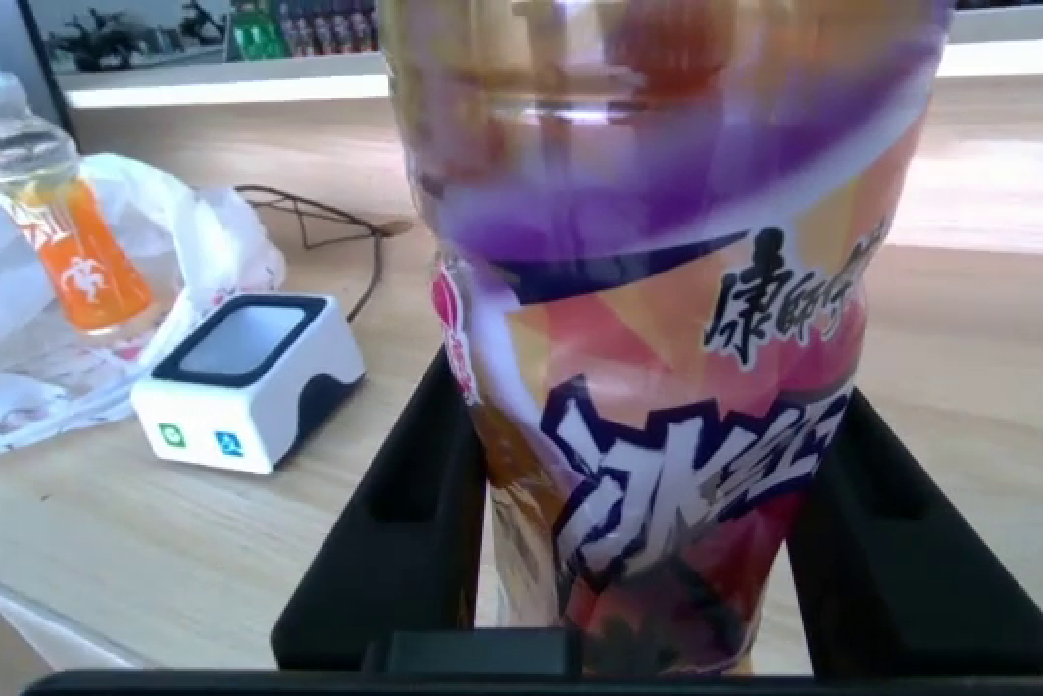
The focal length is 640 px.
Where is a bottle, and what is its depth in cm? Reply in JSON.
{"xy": [22, 153], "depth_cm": 48.6}
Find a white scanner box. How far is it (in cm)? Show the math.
Location: (261, 373)
Edges: (169, 459), (336, 305)
Size in pixels = √((336 − 169)² + (459 − 305)²) = 227 px
Real size ≈ 14.0 cm
Distance from the camera = focal length × real size ÷ size in pixels = 640 × 14.0 ÷ 227 = 39.5 cm
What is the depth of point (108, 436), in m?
0.443
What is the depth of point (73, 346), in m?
0.561
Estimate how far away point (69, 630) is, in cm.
31.9
